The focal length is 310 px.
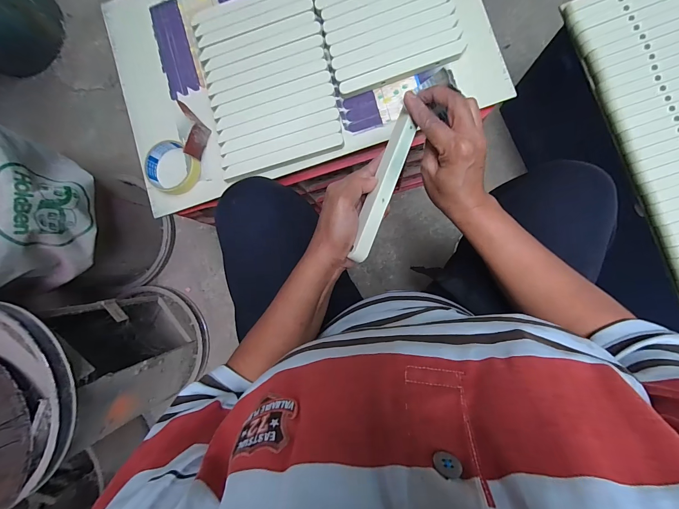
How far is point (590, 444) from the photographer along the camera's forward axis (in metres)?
0.146

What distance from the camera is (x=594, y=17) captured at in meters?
0.430

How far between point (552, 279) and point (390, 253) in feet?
1.609

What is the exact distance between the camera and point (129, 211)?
0.715 m

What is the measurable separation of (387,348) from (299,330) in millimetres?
121

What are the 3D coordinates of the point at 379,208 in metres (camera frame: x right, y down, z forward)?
(0.040, -0.046, 0.313)

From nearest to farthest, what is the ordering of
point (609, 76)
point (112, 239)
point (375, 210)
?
point (375, 210)
point (609, 76)
point (112, 239)

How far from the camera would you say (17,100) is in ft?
2.833

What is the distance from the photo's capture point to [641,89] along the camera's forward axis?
426 mm

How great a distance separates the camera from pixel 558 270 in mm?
296

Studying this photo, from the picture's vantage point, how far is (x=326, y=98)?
47.8 centimetres

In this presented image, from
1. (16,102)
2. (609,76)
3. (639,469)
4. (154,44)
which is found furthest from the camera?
(16,102)

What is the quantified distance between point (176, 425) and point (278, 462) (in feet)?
0.416

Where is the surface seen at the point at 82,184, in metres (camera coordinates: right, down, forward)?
(-0.456, -0.124, 0.551)

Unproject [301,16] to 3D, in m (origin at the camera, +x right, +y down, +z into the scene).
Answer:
(-0.060, -0.372, 0.485)

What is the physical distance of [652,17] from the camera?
41.9 centimetres

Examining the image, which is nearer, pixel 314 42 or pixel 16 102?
pixel 314 42

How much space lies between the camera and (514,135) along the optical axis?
0.721 m

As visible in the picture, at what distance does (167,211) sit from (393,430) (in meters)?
0.490

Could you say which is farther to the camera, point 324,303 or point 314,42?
point 314,42

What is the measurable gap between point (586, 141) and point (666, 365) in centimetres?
46.4

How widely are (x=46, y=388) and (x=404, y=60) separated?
701 mm

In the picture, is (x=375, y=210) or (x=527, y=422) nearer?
(x=527, y=422)
